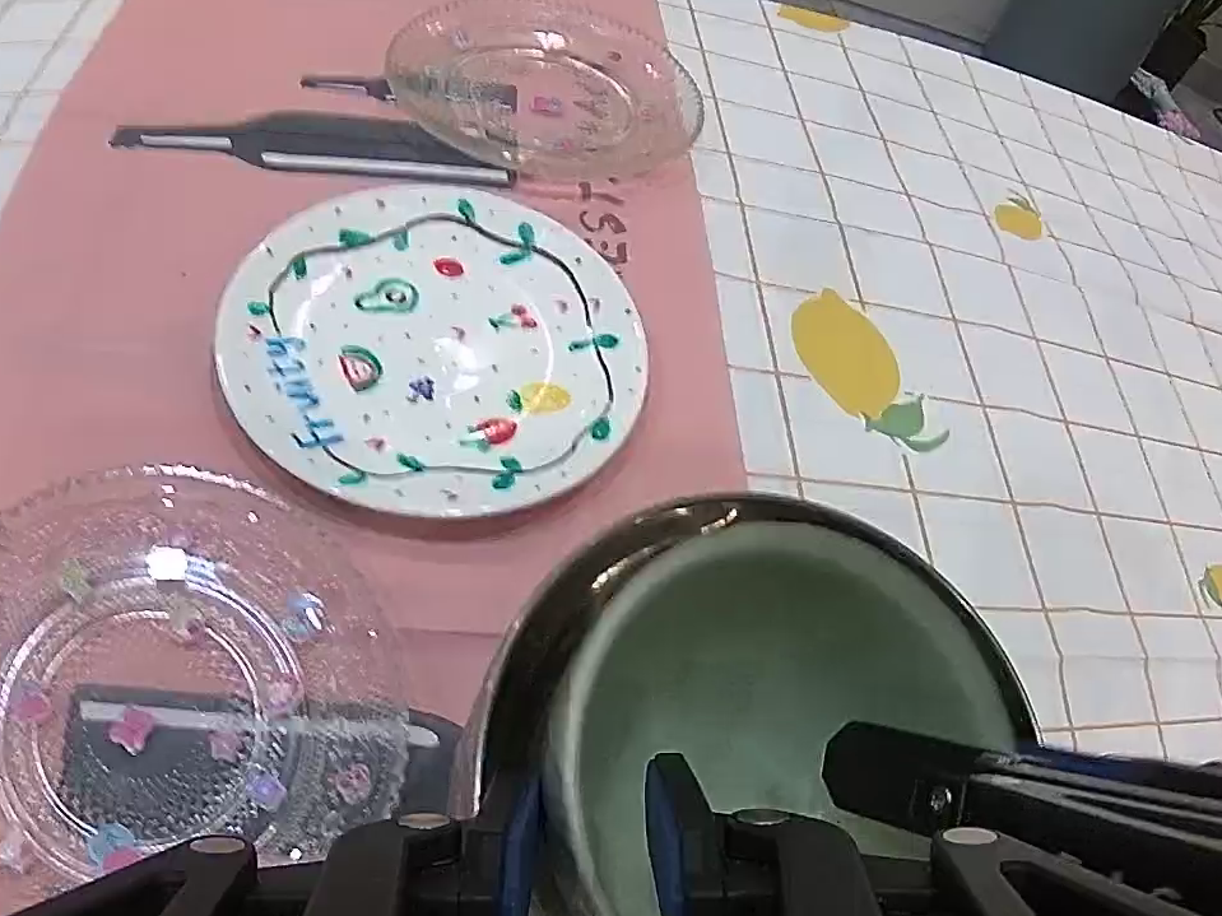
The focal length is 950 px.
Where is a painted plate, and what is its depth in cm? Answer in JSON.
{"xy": [426, 348], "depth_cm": 32.3}
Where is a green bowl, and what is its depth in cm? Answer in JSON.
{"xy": [766, 636], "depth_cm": 18.7}
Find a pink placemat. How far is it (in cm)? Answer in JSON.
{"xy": [79, 343], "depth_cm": 29.7}
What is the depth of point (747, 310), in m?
0.379
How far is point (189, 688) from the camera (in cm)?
25.0
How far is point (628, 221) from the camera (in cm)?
38.8
